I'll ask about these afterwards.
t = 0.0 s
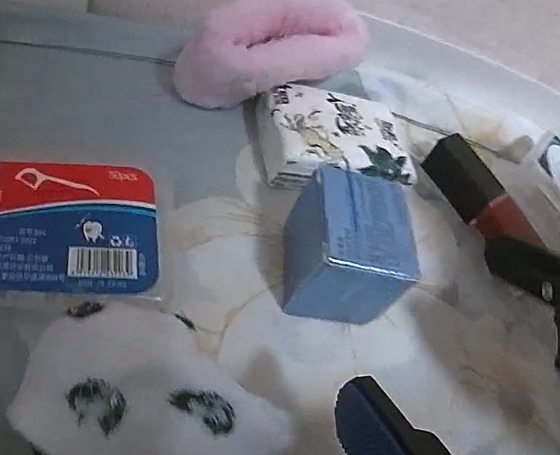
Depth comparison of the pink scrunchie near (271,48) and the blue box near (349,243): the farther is the pink scrunchie.
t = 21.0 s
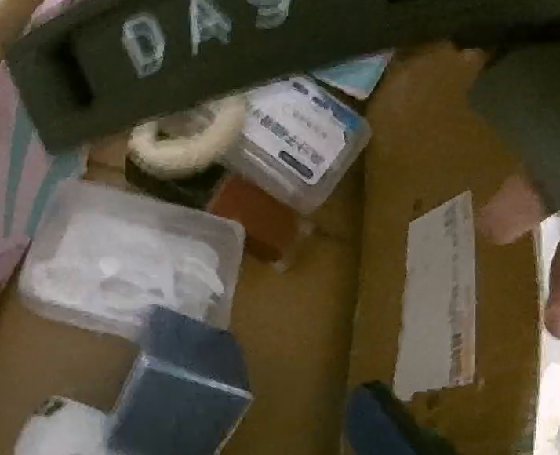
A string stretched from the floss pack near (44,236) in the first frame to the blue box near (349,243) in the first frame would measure 4.1 inches.
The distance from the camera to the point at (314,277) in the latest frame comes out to 9.3 inches.
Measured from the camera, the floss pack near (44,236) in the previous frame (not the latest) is 5.9 inches away.
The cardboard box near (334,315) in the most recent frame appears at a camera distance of 9.1 inches.
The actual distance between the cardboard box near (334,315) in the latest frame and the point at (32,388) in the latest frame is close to 5.6 inches.
